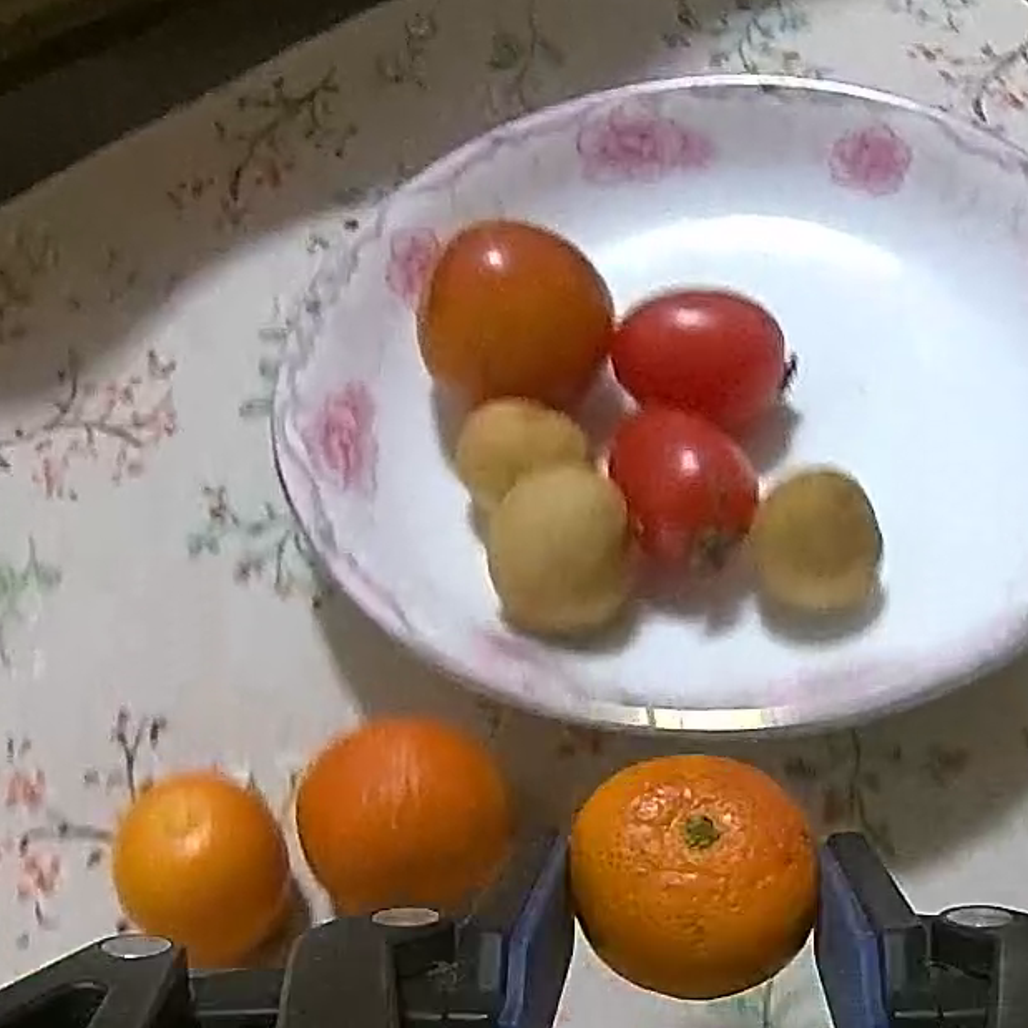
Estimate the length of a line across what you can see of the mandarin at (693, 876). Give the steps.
Actual span ≈ 3.1 cm
Edge pixels: (693, 756), (693, 1000)
Apparent span = 1000 − 756 = 244 px
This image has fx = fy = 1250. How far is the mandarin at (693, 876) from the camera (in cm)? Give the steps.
Distance from the camera = focal length × actual span / apparent span = 1250 × 3.1 / 244 = 15.9 cm
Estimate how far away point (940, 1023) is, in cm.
10.8
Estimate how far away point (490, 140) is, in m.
0.287
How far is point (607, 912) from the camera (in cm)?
14.8
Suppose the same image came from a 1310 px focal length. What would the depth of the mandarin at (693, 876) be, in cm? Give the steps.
Distance from the camera = focal length × actual span / apparent span = 1310 × 3.1 / 244 = 16.6 cm
